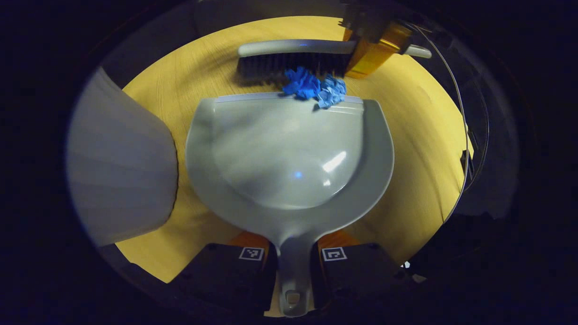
Looking from the camera, how much further away is the spot at (308, 195) than the spot at (382, 252)? Roughly 6.7 cm farther from the camera.
Find the depth of the spot at (378, 117). It's roughly 12.3 cm from the lens.
Find the distance between the spot at (392, 241) and the camera. Estimated at 14.5 cm.
